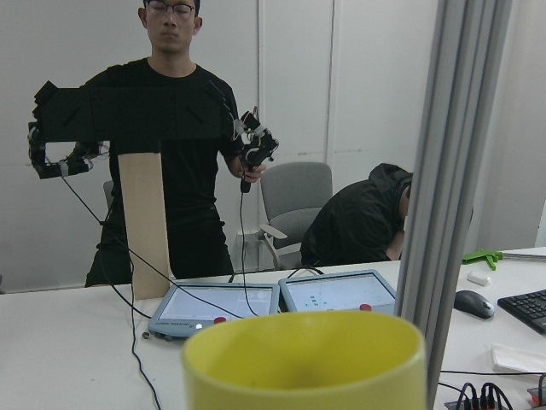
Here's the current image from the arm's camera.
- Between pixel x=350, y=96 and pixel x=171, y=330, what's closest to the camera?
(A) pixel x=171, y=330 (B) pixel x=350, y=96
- A
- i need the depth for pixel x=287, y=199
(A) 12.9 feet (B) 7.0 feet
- B
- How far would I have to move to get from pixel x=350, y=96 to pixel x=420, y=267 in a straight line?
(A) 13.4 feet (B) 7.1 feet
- B
